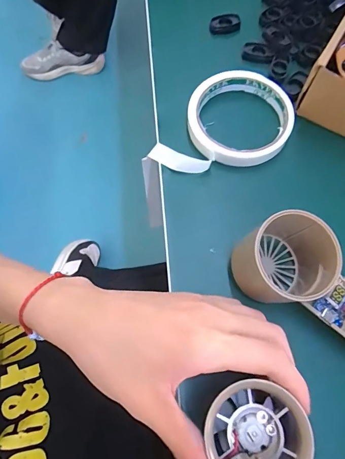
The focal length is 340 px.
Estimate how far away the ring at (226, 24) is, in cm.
35.7
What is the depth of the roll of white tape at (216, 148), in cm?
30.2
